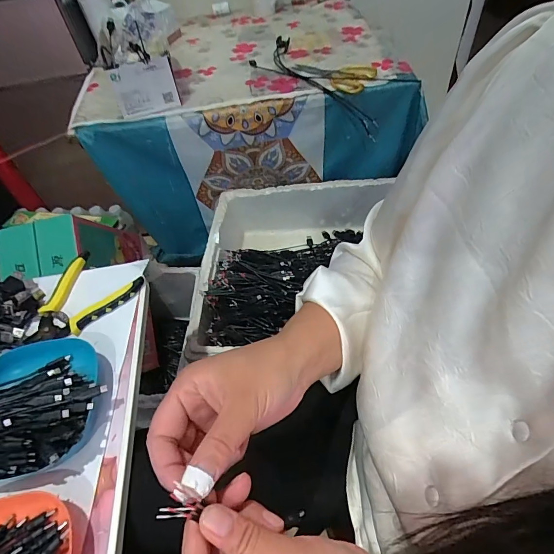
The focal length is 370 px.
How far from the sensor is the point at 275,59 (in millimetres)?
852

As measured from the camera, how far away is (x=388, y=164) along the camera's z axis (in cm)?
91.7

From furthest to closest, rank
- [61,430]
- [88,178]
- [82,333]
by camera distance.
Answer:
1. [88,178]
2. [82,333]
3. [61,430]

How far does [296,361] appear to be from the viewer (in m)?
0.272

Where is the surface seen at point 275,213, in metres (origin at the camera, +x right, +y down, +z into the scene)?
(-0.003, -0.158, 0.916)

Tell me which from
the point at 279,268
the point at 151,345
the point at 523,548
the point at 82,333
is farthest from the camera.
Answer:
the point at 151,345

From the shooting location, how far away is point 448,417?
9.40 inches

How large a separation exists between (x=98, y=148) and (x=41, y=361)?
496mm

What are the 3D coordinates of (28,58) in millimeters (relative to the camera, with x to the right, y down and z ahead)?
(-554, -486, 821)

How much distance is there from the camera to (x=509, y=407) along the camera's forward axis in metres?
0.213

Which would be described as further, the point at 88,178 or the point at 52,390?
the point at 88,178

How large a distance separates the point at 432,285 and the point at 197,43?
0.982 metres

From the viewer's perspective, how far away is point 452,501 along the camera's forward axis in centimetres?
21.8

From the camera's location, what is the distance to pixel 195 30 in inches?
39.64

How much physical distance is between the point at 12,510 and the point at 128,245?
1.957ft

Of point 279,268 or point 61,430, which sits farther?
point 279,268

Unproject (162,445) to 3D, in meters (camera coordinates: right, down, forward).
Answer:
(-0.071, 0.104, 0.228)

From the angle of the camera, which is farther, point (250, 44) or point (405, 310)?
point (250, 44)

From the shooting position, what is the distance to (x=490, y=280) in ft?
0.729

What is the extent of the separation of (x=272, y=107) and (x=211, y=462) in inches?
27.50

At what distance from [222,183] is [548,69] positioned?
76.2 centimetres

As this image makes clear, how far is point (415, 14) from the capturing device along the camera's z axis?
1.235 meters

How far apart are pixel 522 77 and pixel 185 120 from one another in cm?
65.6
